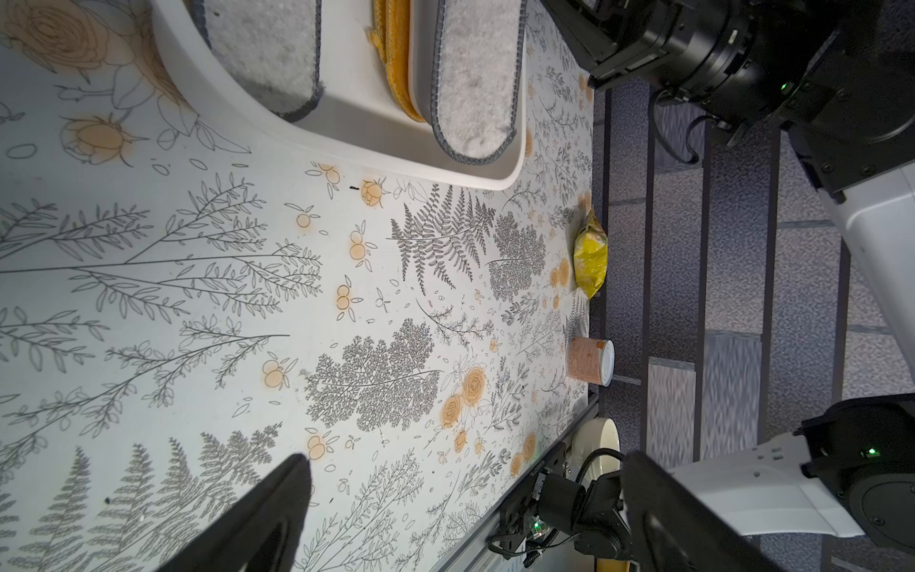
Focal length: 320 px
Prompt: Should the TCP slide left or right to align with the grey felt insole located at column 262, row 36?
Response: left

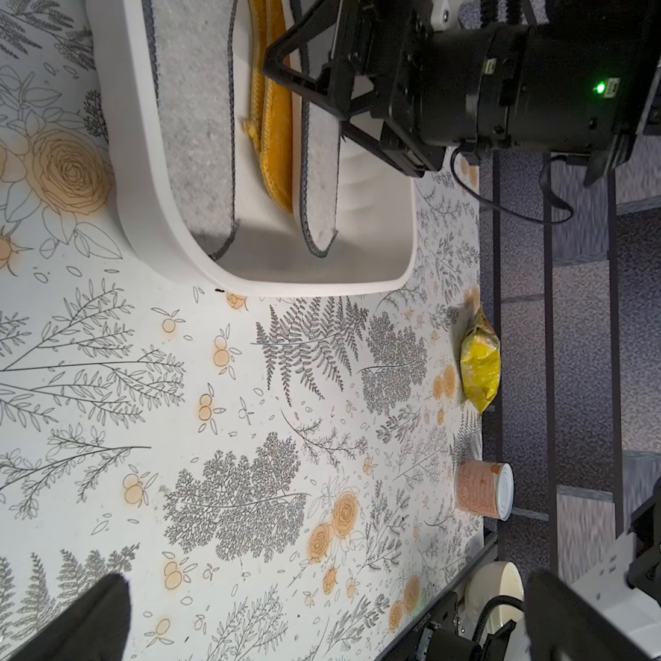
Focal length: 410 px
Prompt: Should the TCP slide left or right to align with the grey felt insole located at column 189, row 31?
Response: left

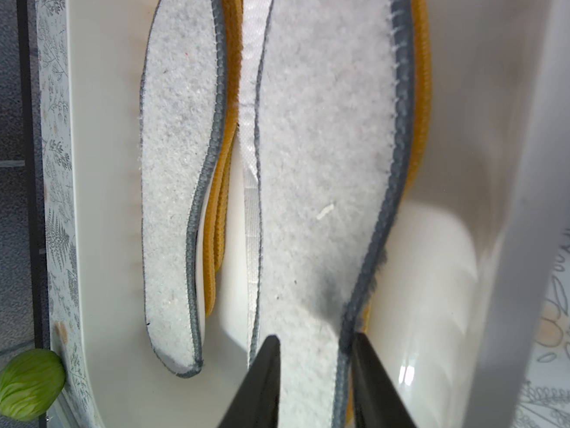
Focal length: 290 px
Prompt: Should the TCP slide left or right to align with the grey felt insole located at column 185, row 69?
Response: left

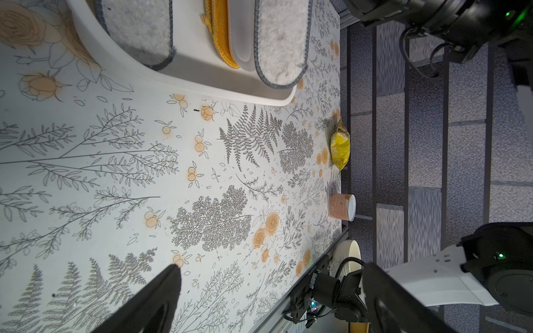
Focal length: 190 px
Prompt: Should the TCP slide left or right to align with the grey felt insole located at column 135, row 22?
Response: left

